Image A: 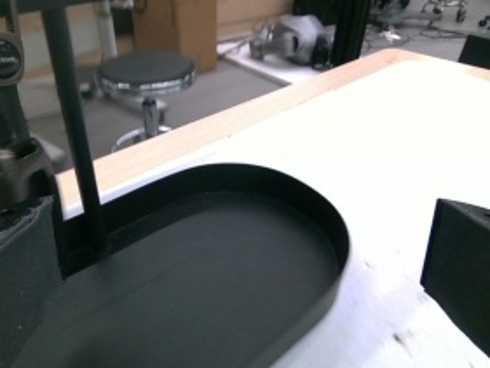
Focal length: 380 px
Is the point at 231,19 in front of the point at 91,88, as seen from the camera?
no

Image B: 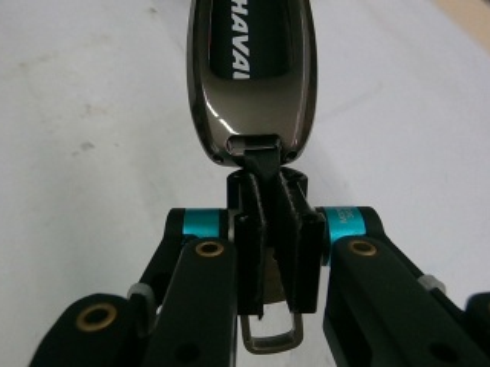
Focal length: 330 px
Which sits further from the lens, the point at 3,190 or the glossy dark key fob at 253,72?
I'd go with the point at 3,190.

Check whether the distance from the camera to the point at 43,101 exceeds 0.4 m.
no

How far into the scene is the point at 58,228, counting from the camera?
It's 0.21 m away.

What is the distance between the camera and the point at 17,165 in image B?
Maybe 0.22 m.

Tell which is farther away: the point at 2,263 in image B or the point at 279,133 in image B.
The point at 2,263 in image B sits farther back.

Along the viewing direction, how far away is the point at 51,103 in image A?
It's 2.00 m away.

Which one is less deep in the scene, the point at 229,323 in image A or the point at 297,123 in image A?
the point at 229,323 in image A

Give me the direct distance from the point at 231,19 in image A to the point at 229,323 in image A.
Approximately 3.04 m.

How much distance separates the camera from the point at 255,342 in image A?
I'd estimate 0.23 m.

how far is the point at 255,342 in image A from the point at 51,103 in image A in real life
roughly 2.15 m

